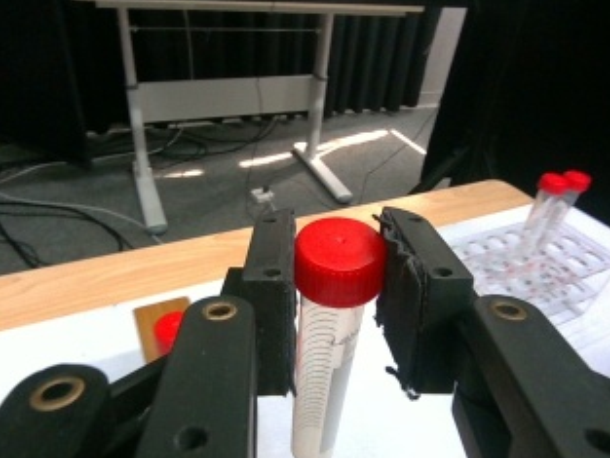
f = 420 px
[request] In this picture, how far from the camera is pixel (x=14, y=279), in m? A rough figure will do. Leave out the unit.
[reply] 0.41
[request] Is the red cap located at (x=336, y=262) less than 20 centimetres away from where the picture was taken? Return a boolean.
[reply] True
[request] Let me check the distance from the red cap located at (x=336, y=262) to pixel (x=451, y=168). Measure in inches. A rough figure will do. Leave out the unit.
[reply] 64
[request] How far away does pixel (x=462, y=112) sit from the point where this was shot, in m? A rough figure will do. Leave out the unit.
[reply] 1.51
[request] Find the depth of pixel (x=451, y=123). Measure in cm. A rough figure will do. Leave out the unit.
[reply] 155
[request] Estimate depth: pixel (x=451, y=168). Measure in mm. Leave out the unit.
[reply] 1594
